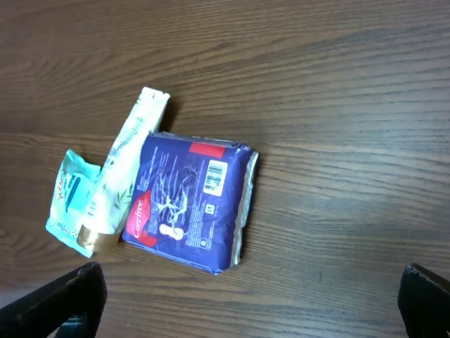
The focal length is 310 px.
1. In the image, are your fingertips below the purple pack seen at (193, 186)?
Yes.
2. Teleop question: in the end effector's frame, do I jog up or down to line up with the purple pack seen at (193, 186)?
Down.
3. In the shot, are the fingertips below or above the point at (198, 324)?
Above.
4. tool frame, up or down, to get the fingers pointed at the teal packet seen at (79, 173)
Down.
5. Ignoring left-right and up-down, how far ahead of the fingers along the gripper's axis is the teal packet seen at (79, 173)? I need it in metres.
Around 0.291 m.
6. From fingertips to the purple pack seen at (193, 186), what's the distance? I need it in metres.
Around 0.214 m.
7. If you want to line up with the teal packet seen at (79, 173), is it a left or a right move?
Left.
